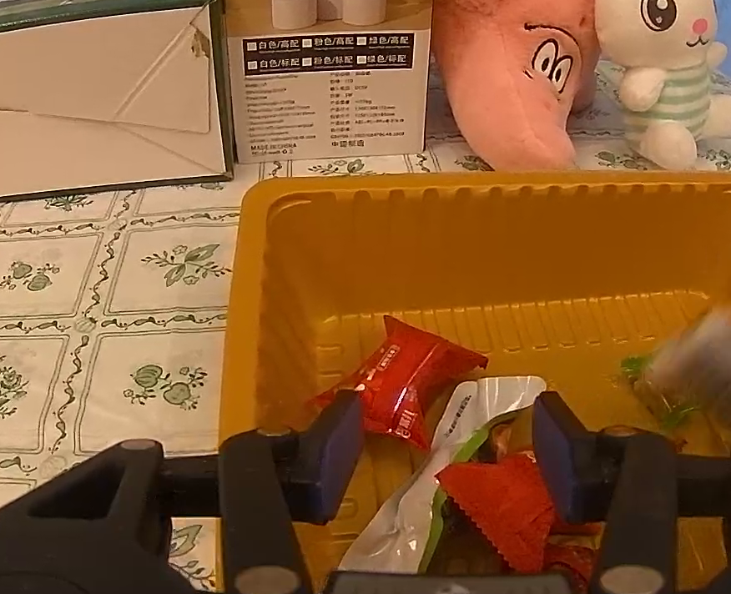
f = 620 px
<question>In terms of distance to the camera, which is greater: the red packets at [417, 385] or the point at [142, 531]? Reply in plain English.</question>
<answer>The red packets at [417, 385] sits farther back.</answer>
<question>The point at [200, 231] vs the yellow tray at [509, 202], which is nearer the lens? Reply in plain English.</question>
<answer>Closer: the yellow tray at [509, 202]</answer>
<question>Need depth of the point at [316, 251] from the camera. Answer in centimeters. Round it. Reply in plain English.</question>
<answer>About 29 centimetres from the camera.</answer>
<question>the depth at the point at [632, 501], in centimeters? Round it. Reply in plain English.</question>
<answer>About 8 centimetres.</answer>
<question>I'd like the distance from the camera to the point at [48, 586]. Answer in centimeters. Round it. Reply in plain English.</question>
<answer>Close to 6 centimetres.</answer>
<question>is the point at [295, 8] closer than 20 centimetres to the camera
Answer yes or no.</question>
<answer>No</answer>
<question>What is the depth value of the point at [145, 259], in centimeters? Round it. Reply in plain English.</question>
<answer>It's roughly 35 centimetres from the lens.</answer>
